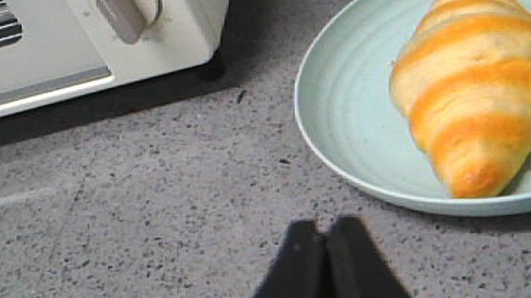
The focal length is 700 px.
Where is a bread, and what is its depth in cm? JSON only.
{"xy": [481, 74], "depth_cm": 29.9}
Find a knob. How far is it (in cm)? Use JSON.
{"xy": [127, 0], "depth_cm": 38.3}
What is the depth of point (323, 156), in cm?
31.4
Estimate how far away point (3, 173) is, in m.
0.439
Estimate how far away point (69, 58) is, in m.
0.419
